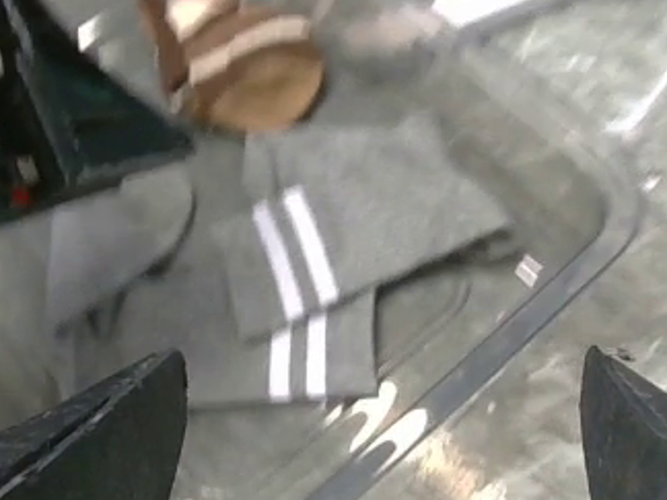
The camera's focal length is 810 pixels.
(1) In pixel coordinates with the origin at the top-left and y increasing downward, which has the smaller y value: the grey socks at 299,268 or the balled-up brown sock at 237,73?
Solution: the balled-up brown sock
(2) Suppose the gripper picks items starting from the bottom of the frame and working up. Which of the grey socks at 299,268 or the balled-up brown sock at 237,73 does it pick first?
Solution: the grey socks
